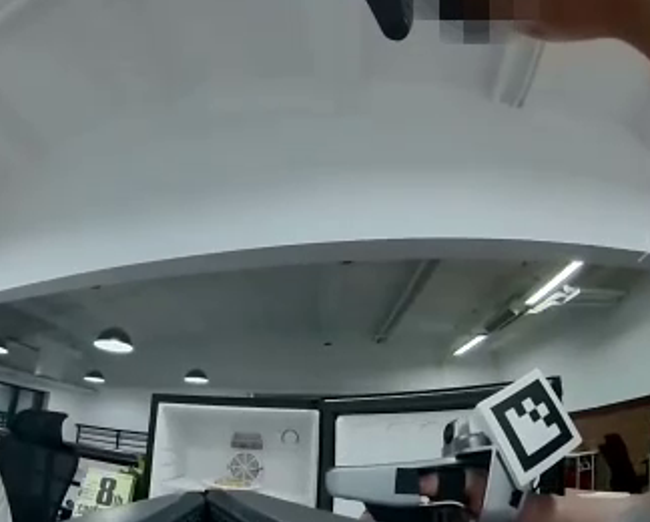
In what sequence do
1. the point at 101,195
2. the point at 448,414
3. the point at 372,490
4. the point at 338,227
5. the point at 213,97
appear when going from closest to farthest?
the point at 372,490 → the point at 448,414 → the point at 338,227 → the point at 101,195 → the point at 213,97

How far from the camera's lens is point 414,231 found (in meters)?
1.844

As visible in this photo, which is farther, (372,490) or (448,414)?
(448,414)

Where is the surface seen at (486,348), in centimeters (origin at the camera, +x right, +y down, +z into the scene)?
(293.6, 137.6, 543.0)

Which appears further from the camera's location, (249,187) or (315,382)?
(315,382)

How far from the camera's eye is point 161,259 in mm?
1702

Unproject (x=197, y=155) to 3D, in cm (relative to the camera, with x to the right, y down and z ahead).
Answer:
(-90.5, -84.7, 221.8)

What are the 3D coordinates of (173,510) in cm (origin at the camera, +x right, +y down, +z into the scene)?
(-4.1, 7.6, 6.4)

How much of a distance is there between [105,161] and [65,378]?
4227mm

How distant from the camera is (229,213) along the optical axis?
1895mm

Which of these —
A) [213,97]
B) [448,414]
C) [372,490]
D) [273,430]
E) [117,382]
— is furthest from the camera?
[117,382]

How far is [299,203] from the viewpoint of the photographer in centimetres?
193.8

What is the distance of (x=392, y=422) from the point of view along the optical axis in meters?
0.505

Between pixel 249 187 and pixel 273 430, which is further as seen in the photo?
pixel 249 187

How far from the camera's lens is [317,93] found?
2537 mm

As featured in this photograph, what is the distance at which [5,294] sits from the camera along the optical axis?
1.655 metres

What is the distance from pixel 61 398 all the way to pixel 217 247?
4964 millimetres

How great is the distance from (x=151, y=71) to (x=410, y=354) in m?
5.251

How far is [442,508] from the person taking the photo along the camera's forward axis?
0.623 ft

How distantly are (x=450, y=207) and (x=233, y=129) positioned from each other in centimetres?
163.4

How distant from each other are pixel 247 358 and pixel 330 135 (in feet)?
12.650

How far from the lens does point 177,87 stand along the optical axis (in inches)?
94.60

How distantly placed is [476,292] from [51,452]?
467.5 centimetres
